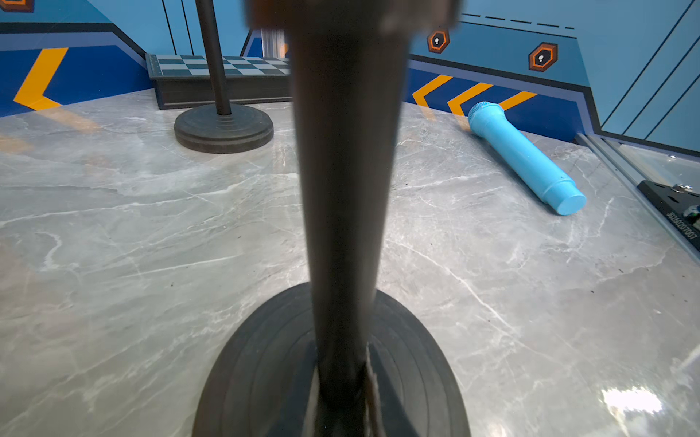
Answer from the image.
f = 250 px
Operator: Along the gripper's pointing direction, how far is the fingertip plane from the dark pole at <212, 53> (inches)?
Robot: about 9.6 inches
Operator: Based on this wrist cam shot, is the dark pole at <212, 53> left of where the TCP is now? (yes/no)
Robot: yes
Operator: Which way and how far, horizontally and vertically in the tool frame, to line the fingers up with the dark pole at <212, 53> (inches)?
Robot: 5.5 inches left; 4.5 inches up
